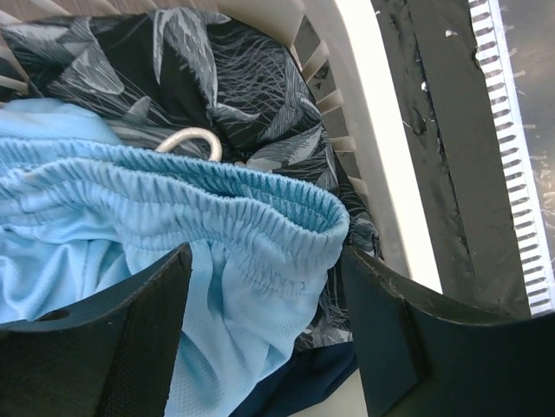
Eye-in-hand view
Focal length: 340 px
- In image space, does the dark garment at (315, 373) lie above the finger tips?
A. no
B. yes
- A
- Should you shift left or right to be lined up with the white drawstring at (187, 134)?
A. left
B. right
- A
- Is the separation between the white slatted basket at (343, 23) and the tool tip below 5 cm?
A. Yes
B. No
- B
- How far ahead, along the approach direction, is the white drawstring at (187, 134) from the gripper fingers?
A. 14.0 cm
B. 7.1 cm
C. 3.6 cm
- B
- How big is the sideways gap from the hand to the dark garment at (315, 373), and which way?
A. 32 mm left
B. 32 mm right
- B
